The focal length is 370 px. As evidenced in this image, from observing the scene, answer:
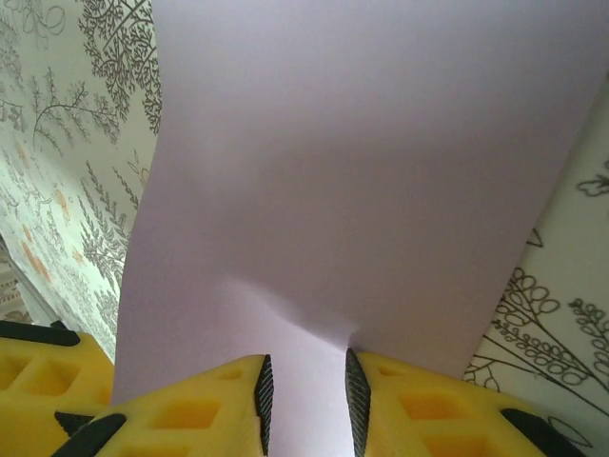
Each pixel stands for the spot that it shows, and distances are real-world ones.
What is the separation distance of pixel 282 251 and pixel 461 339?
0.05 meters

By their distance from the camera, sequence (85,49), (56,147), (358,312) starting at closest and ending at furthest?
(358,312) → (85,49) → (56,147)

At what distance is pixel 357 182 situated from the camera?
0.07m

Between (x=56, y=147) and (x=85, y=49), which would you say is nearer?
(x=85, y=49)

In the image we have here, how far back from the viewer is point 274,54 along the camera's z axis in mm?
74

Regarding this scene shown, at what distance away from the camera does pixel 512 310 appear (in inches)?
2.39

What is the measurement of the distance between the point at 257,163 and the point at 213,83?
2.2 centimetres

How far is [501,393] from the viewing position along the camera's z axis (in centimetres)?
6.7

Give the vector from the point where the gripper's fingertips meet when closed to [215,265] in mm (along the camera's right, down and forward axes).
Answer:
(-30, -24, 25)

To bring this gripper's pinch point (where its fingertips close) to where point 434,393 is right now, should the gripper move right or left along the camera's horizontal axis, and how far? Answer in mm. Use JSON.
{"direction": "right", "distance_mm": 23}

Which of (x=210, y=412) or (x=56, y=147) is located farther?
(x=56, y=147)

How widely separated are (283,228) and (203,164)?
0.105 feet

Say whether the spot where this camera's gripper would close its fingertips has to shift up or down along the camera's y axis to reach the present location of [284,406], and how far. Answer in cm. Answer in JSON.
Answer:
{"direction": "down", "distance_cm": 2.3}

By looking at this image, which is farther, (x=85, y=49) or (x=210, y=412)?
(x=85, y=49)

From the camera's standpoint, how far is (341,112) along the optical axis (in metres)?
0.07

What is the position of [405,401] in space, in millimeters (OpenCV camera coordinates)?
(18, 32, 69)

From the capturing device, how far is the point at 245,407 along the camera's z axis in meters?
0.07

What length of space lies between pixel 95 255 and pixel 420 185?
0.688ft

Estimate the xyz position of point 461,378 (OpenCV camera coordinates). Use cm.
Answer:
(3.0, 3.0, 7.3)

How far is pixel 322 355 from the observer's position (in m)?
0.10

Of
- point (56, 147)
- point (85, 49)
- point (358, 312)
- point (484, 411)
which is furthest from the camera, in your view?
point (56, 147)

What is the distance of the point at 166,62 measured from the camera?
3.89 inches

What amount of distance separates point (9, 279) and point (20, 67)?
0.52m

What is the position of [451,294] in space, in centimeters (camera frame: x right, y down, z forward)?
(2.6, 1.2, 6.7)

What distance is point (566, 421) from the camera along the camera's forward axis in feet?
0.20

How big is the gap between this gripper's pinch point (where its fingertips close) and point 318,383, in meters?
0.01
